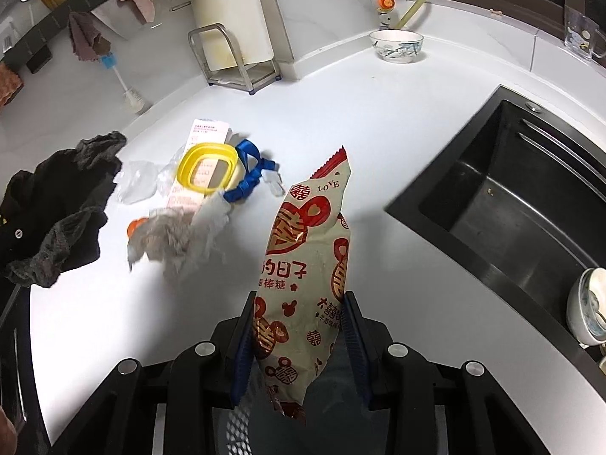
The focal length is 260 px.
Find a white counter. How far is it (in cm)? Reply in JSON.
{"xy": [384, 154], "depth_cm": 28.8}
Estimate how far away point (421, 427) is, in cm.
4.5
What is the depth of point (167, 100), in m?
0.528
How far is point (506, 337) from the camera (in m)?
0.154
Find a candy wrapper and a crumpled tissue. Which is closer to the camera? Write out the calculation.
Candy wrapper: pixel (304, 274), depth ≈ 10.7 cm
Crumpled tissue: pixel (172, 240), depth ≈ 23.9 cm
Comparison: 10.7 < 23.9
Answer: candy wrapper
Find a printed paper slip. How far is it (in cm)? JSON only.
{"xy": [204, 137], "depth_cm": 32.0}
